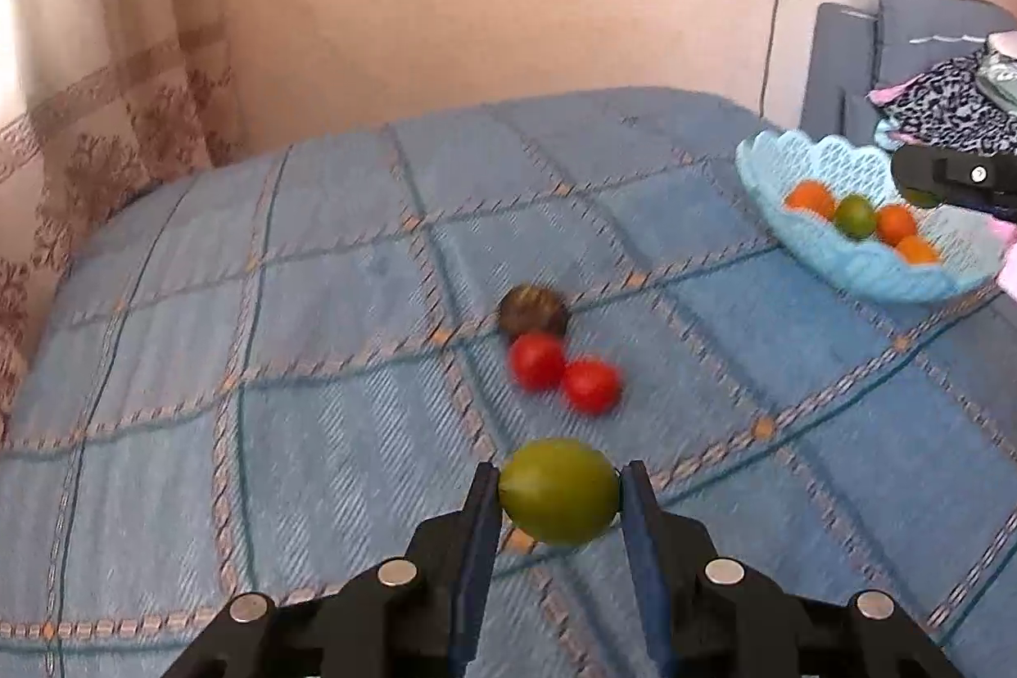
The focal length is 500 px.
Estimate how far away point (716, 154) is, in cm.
44.3
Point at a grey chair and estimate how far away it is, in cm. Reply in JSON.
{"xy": [853, 54], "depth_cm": 123.1}
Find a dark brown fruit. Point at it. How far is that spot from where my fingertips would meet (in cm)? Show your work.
Where the fingertips would meet: pixel (559, 479), depth ≈ 13.1 cm
Dark brown fruit: pixel (534, 309), depth ≈ 26.1 cm
Forward = object depth − fingertip depth = 26.1 − 13.1 = 13.0 cm
Right of the fingertips ≈ -1.3 cm
Down from the fingertips ≈ -5.5 cm
Straight-line distance = √(forward² + right² + down²) = √(13.0² + (-1.3)² + (-5.5)²) = 14.2 cm
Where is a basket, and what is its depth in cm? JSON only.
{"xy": [779, 152], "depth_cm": 36.6}
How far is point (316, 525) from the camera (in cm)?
18.7
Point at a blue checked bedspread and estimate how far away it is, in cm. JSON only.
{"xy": [239, 463], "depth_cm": 20.0}
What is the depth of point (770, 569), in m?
0.178
